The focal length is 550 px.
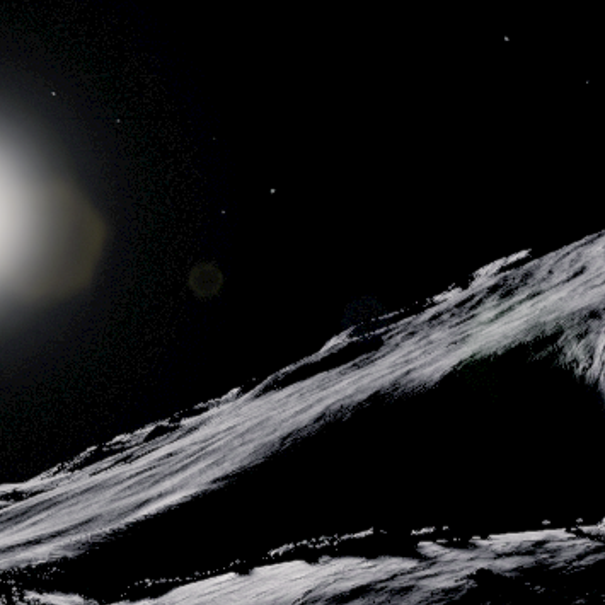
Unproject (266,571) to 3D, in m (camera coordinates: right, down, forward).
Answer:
(-1.43, 10.06, 20.44)

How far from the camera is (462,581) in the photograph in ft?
49.5

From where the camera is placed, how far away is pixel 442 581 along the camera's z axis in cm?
1530

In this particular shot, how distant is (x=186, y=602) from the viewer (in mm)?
19085

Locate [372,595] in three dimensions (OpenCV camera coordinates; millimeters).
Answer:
(1849, 8062, 15216)

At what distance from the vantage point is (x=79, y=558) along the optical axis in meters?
63.7

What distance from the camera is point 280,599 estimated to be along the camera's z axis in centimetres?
1650

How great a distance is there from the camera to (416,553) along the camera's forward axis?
18.2 metres

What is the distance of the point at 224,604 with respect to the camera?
57.5 ft

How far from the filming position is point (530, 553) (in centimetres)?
1683

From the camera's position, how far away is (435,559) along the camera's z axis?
17215 millimetres
